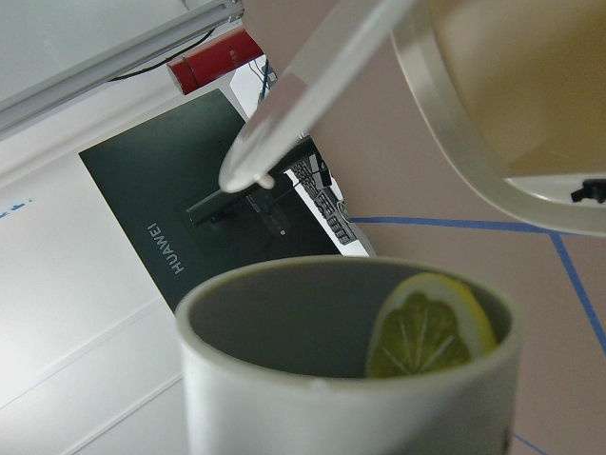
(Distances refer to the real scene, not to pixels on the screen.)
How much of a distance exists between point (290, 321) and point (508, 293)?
40.8 centimetres

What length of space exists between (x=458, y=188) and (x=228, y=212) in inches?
19.29

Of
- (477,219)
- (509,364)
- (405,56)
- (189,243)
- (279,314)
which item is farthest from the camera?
(189,243)

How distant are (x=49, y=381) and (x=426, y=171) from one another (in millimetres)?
2526

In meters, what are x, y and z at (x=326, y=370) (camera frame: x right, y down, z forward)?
(0.008, 0.048, 0.149)

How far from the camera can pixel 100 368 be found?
241.3 centimetres

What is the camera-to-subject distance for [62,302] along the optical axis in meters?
2.37

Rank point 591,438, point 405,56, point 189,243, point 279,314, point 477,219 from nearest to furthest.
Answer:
point 279,314 → point 405,56 → point 477,219 → point 591,438 → point 189,243

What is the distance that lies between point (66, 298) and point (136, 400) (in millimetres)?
684

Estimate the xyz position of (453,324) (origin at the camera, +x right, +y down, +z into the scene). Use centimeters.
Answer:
(4.1, 2.6, 11.9)

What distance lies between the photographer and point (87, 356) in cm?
239.6

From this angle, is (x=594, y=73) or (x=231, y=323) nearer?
(x=231, y=323)

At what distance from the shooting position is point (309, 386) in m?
0.08

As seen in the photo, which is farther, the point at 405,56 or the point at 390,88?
the point at 390,88

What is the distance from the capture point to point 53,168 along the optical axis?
2.35 meters

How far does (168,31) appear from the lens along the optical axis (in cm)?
64.7

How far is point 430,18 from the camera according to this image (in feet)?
0.62

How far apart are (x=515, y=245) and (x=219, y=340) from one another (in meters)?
0.37

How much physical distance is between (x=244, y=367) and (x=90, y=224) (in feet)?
8.51

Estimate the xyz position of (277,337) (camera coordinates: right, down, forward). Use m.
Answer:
(-0.008, 0.036, 0.145)

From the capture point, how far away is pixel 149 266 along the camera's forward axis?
790 mm

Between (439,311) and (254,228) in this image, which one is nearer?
(439,311)

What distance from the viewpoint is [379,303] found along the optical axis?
0.15 meters
